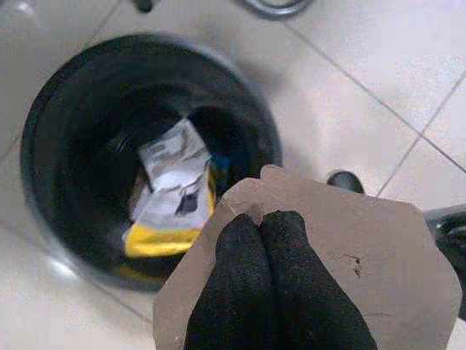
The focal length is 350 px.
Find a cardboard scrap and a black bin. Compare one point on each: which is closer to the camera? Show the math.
Cardboard scrap: pixel (394, 276), depth ≈ 12.7 cm
Black bin: pixel (67, 146), depth ≈ 39.7 cm
Comparison: 12.7 < 39.7
Closer: cardboard scrap
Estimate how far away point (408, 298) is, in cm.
12.3
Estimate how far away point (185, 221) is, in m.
0.500
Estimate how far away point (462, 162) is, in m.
0.653
